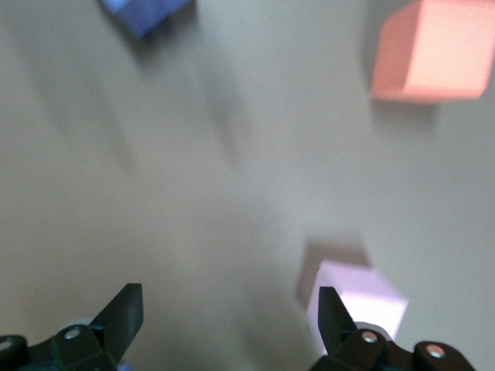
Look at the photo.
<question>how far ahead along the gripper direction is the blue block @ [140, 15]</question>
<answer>6.9 cm</answer>
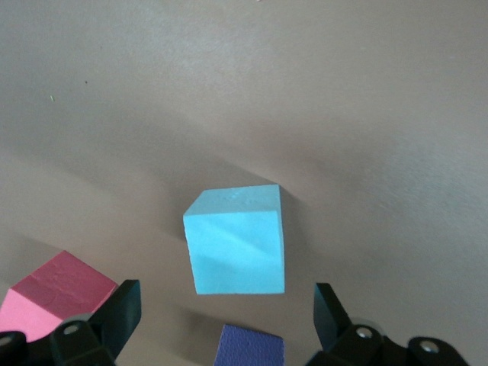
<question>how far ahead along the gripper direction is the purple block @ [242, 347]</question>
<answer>8.5 cm</answer>
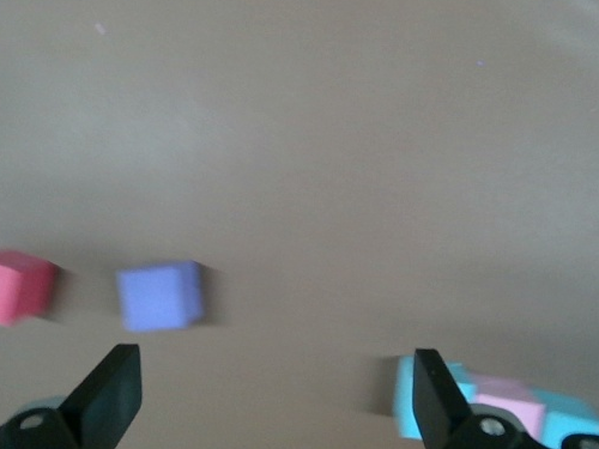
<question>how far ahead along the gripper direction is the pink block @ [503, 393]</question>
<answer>27.3 cm</answer>
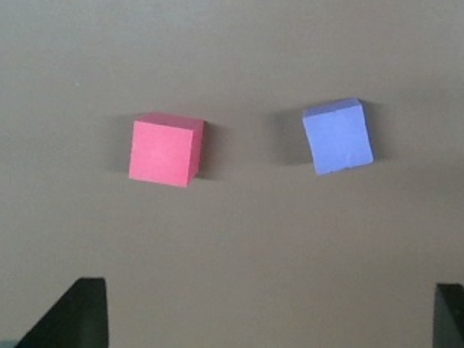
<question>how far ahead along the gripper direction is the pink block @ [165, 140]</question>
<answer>38.5 cm</answer>
